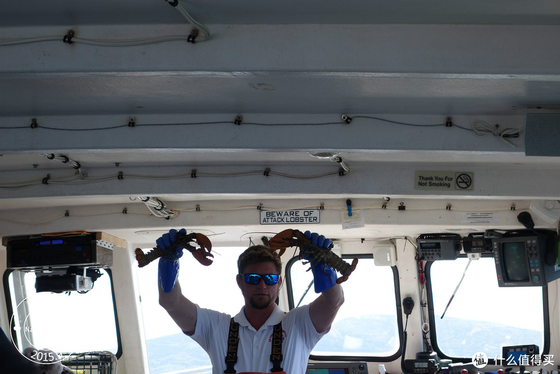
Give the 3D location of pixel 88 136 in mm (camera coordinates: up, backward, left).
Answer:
(276, -3023, 1055)

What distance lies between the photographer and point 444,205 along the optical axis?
16.5 ft

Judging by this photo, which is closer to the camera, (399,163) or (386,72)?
(386,72)

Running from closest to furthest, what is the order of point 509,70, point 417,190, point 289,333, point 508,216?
point 509,70 → point 289,333 → point 417,190 → point 508,216

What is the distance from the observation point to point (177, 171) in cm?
412

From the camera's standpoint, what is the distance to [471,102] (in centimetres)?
286

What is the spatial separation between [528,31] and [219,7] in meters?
1.20

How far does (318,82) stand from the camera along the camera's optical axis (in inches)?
104

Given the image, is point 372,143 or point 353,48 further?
point 372,143

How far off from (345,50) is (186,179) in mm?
2224

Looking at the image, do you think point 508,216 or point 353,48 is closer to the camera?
point 353,48

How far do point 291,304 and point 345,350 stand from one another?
2.96ft

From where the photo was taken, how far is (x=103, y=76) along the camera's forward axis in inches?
87.7

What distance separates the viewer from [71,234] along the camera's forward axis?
214 inches

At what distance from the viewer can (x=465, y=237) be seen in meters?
5.78

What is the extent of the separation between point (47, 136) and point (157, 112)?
620mm

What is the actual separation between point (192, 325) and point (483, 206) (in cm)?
323

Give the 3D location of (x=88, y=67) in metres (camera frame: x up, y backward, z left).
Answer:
(0.47, -2.16, 0.75)

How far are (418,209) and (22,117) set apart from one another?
3.42m

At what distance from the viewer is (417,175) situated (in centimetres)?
402

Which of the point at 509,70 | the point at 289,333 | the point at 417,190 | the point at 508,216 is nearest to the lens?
the point at 509,70

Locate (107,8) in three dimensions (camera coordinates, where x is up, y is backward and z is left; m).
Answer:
(0.68, -2.09, 0.66)

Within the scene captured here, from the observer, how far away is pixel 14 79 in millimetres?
2604
